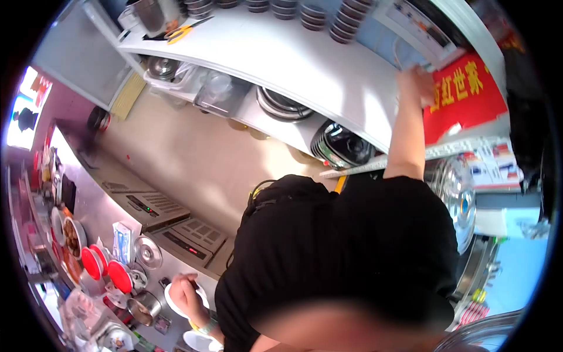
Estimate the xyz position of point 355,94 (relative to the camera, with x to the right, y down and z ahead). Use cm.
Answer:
(24.6, -27.2, 51.2)

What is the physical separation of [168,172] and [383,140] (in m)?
1.56

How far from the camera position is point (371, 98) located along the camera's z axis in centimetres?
51.6

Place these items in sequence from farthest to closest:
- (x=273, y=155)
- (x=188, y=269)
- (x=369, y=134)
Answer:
(x=273, y=155), (x=188, y=269), (x=369, y=134)

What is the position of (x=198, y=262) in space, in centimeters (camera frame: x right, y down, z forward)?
(-35.3, 36.8, 66.2)

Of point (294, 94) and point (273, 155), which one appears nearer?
point (294, 94)

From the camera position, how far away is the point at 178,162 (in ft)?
4.63

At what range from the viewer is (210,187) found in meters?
1.45

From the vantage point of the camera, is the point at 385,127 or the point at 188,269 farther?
the point at 188,269

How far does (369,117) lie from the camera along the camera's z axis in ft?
1.67

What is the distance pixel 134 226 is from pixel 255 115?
82.3 centimetres

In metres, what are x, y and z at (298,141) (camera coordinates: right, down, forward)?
(0.105, -0.207, 1.004)

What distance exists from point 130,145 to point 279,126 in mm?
1473

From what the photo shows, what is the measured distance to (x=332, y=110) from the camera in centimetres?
50.3

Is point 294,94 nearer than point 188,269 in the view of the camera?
Yes

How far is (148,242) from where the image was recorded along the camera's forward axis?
57.2cm

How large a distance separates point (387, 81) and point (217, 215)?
4.468 feet

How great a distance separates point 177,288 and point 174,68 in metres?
1.15

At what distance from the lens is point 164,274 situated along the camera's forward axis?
1.836 feet

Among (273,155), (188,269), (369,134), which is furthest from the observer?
(273,155)

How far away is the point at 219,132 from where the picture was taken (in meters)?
1.51

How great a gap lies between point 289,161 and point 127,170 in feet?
4.97

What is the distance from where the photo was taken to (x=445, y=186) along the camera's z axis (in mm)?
438
